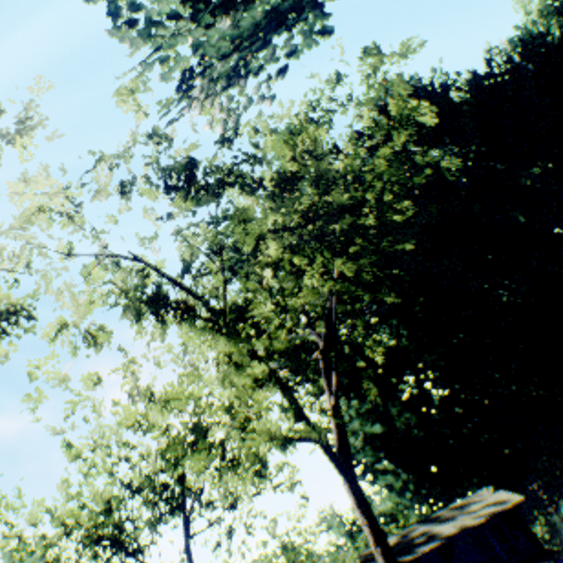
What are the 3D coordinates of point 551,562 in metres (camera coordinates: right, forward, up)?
(14.37, 38.85, -15.27)

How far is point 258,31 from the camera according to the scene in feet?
35.5

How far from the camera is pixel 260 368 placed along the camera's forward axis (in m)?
19.9

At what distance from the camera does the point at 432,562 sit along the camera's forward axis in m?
44.0

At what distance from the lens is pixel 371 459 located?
3591 centimetres

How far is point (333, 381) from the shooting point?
2320cm

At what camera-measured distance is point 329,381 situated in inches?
955

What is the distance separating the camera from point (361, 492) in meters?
22.0

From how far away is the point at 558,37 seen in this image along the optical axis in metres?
33.8

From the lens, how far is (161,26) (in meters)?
8.42

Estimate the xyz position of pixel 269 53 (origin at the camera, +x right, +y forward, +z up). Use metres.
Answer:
(-0.31, 11.61, 4.70)

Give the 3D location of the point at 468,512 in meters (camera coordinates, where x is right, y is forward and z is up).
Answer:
(12.16, 46.42, -15.53)
